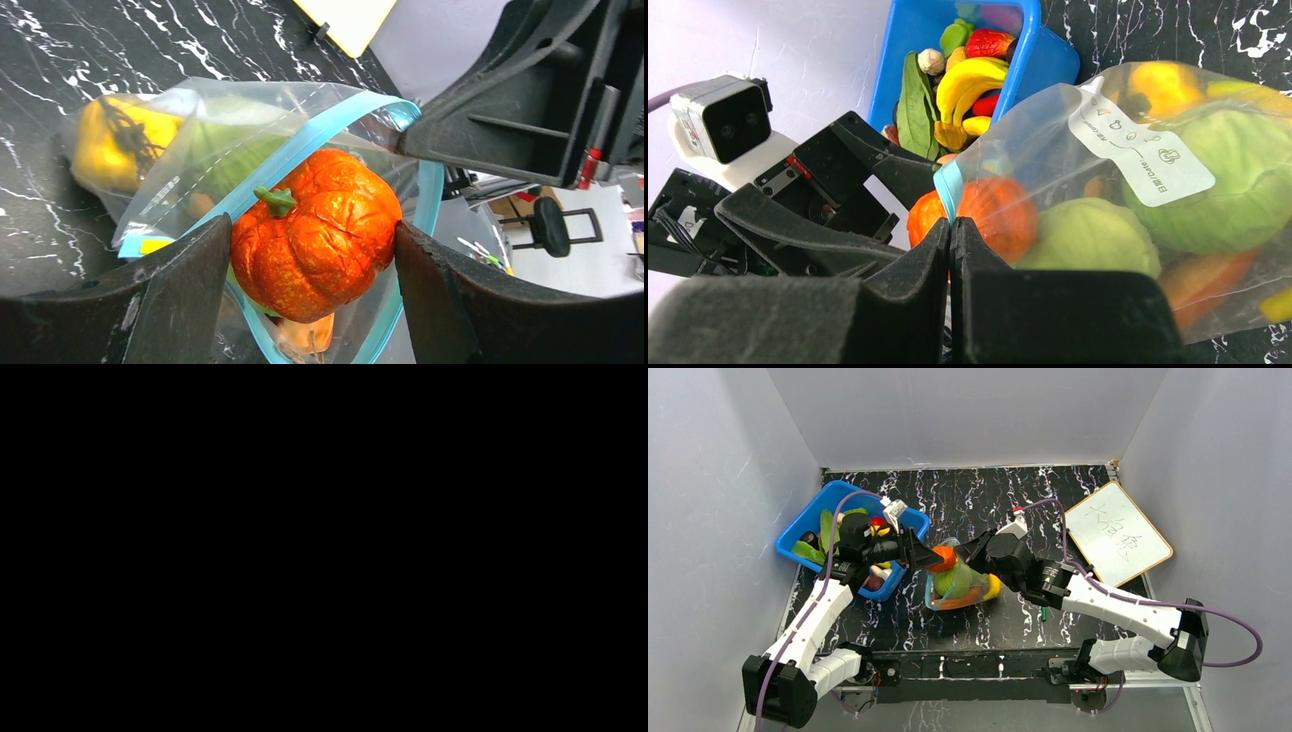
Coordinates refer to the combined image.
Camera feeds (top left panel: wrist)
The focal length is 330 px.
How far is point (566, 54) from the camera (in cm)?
15.1
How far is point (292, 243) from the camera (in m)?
0.120
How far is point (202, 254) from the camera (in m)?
0.111
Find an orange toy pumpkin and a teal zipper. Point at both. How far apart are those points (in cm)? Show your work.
Orange toy pumpkin: at (319, 228), depth ≈ 12.0 cm
Teal zipper: at (304, 148), depth ≈ 12.8 cm
Gap across the image ≈ 3.1 cm
Depth gap = 12.8 - 12.0 = 0.8 cm
Distance = √(gap across the image² + depth gap²) = √(3.1² + 0.8²) = 3.2 cm
